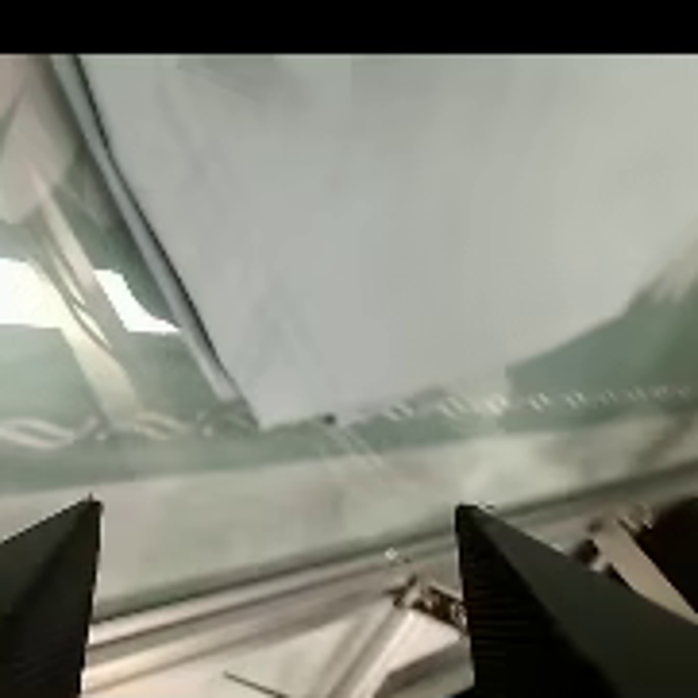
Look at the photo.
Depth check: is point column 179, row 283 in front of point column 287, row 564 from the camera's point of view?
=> yes
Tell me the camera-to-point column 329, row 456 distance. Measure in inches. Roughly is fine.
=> 13
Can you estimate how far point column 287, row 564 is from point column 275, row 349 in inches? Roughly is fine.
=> 5
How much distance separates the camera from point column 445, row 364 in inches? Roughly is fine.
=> 13
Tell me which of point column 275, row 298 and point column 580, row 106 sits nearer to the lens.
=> point column 275, row 298
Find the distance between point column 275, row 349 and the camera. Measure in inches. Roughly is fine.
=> 10
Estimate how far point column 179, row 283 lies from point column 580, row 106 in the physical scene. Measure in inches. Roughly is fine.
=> 6
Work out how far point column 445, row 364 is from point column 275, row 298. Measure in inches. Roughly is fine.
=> 4
